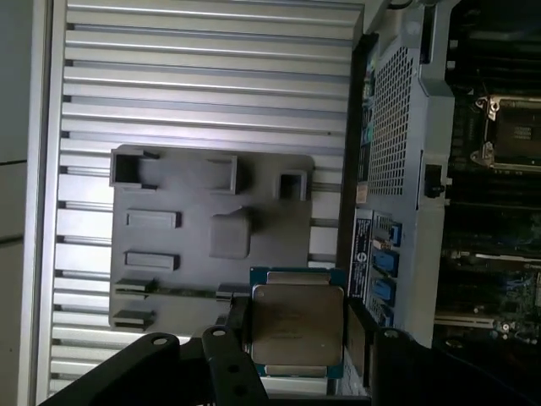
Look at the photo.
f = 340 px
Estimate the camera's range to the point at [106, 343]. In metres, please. 0.384 metres
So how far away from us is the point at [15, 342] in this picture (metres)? 1.238 metres
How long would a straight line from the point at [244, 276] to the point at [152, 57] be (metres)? 0.262 metres
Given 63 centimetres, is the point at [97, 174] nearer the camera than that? yes
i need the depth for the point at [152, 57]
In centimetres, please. 36.8 centimetres
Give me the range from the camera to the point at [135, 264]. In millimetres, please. 362 millimetres
